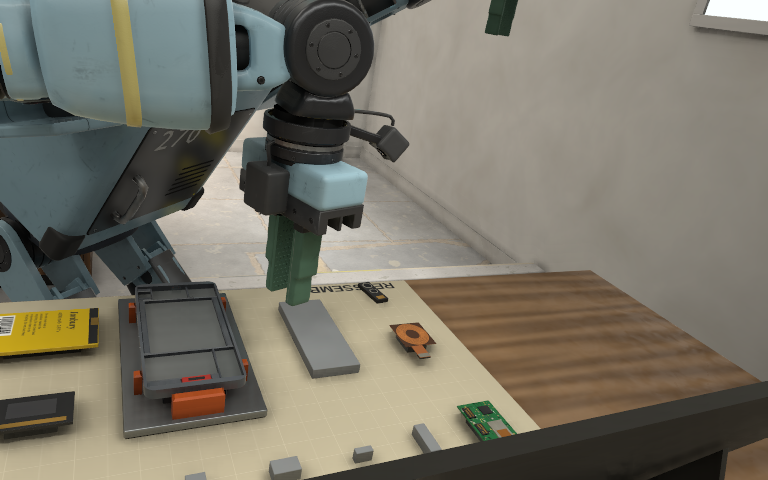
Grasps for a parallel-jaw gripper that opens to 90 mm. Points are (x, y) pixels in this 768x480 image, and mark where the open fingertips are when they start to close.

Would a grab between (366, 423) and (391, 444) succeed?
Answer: No

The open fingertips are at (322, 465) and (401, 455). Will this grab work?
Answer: Yes

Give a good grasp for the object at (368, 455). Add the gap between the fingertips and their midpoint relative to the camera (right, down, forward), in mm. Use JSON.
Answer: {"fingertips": [[354, 444], [370, 471]], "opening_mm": 28, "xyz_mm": [-16, 164, 423]}

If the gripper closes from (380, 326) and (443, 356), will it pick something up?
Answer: Yes

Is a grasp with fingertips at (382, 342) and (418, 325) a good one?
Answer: Yes

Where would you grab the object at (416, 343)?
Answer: [[390, 350], [439, 344]]

